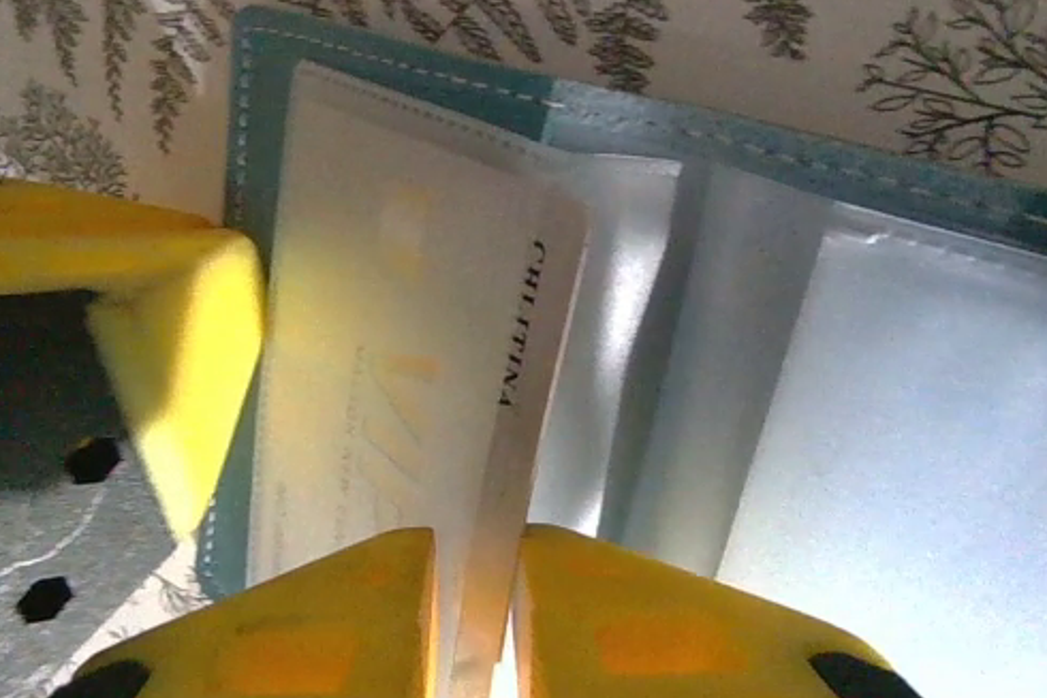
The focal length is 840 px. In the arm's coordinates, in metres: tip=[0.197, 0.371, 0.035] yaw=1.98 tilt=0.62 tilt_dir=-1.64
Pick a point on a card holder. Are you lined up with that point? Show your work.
Card holder: at (864, 417)
Where the gripper would land if lowered straight down: (495, 550)
Error right in the image ≈ 0.037 m
Error up in the image ≈ 0.020 m
Image right, in the arm's axes = (cos(yaw), sin(yaw)) = (cos(1.98), sin(1.98)) = (-0.398, 0.917)
Image up, in the arm's axes = (-sin(yaw), cos(yaw)) = (-0.917, -0.398)
Move = error right × image right + error up × image up = 0.037 × (-0.398, 0.917) + 0.020 × (-0.917, -0.398) = (-0.033, 0.026) m
New position = tip + move = (0.197, 0.371) + (-0.033, 0.026) = (0.164, 0.397) m
Distance to move = √((-0.033)² + 0.026²) = 0.042 m
Lined up (within 0.02 m)? 0.042 ≥ 0.02, so no
